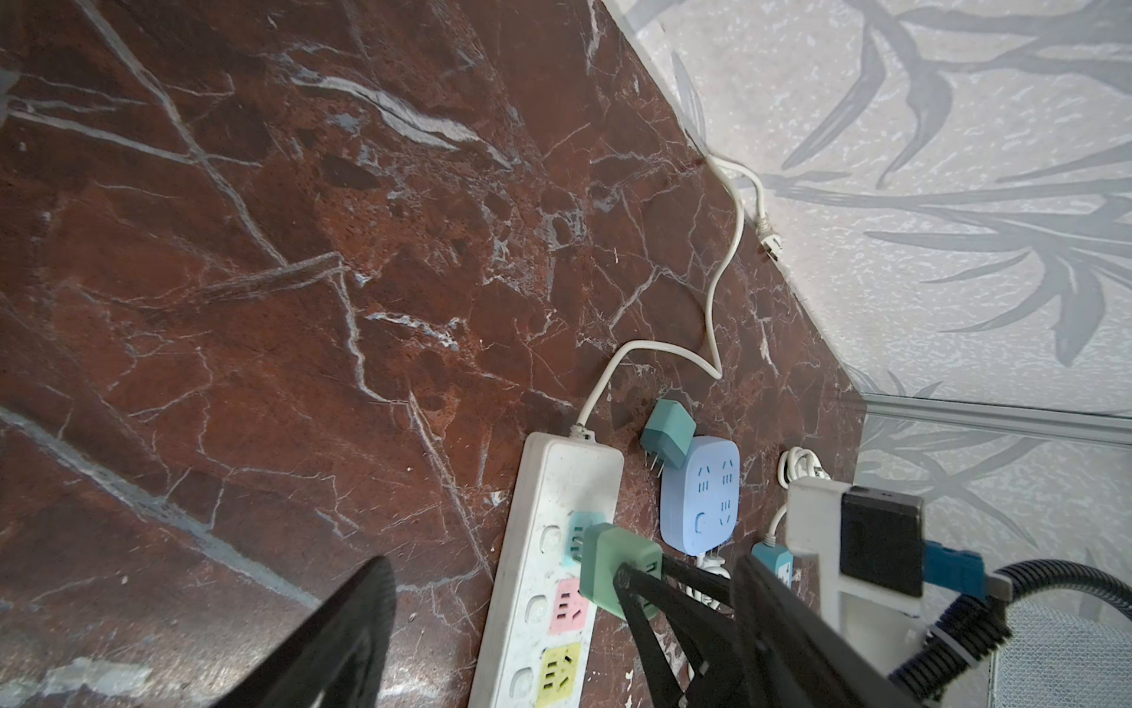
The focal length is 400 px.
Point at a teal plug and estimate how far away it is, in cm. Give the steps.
Position in the image: (666, 438)
Edge pixels: (657, 459), (681, 405)
Size in pixels = sqrt((681 - 657)^2 + (459 - 405)^2) = 59 px
True size: about 5.0 cm
Depth = focal length * true size / size in pixels = 400 * 5.0 / 59 = 33.9 cm
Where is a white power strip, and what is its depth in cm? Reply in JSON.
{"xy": [540, 618], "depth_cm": 26.1}
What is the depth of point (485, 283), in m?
0.26
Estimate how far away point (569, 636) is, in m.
0.28
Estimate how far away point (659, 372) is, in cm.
38.0
